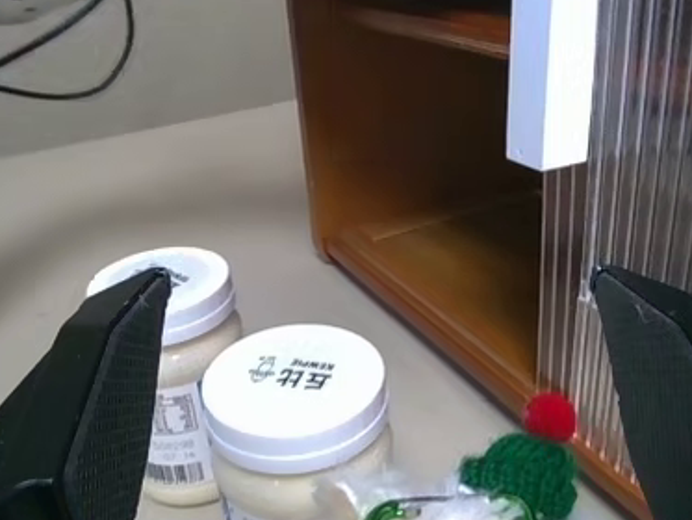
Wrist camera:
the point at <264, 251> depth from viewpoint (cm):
48.5
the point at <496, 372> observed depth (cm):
31.6
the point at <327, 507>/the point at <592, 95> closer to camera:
point at <327, 507>
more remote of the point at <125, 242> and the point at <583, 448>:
point at <125, 242>
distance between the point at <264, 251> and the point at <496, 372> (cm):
21.4
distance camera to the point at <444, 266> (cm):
40.2
